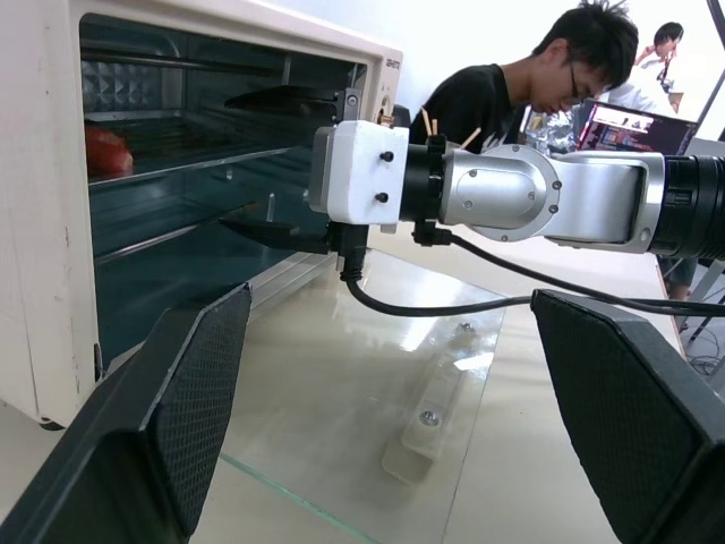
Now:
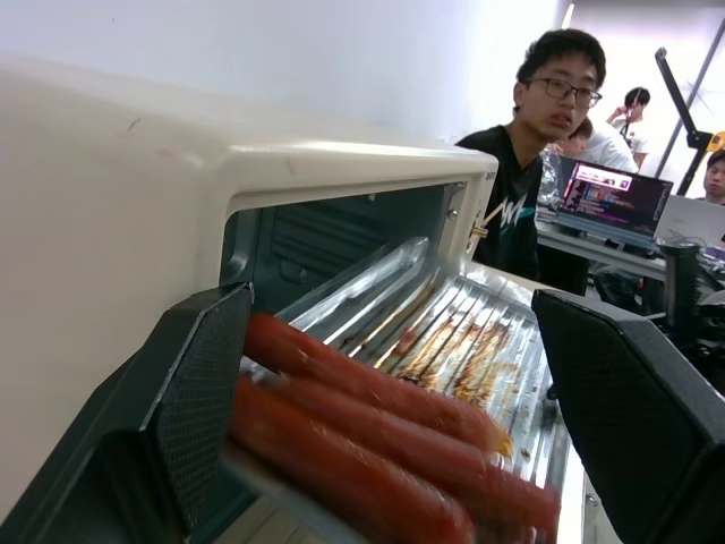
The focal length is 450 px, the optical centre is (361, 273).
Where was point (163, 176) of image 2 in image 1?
out of view
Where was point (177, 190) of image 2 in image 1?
out of view
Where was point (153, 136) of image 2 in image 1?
out of view
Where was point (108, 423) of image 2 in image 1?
on the gripper
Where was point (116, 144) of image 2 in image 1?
out of view
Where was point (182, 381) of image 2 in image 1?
on the gripper
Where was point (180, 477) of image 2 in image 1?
on the gripper
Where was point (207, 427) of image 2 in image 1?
on the gripper
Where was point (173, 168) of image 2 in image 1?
out of view
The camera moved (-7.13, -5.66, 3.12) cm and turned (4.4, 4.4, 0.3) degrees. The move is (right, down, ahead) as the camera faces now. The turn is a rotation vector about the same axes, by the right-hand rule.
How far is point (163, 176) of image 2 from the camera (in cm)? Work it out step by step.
In image 1: out of view, so can't triangulate
Depth ≈ 10.5 cm
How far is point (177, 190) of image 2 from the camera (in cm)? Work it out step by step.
In image 1: out of view, so can't triangulate
Depth ≈ 10.4 cm
